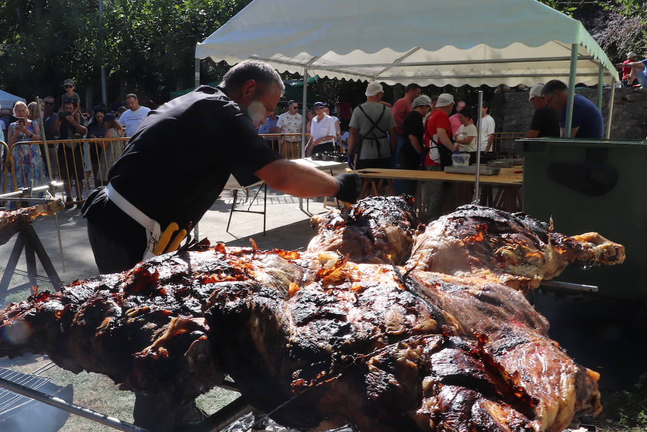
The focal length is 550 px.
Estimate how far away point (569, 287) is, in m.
2.900
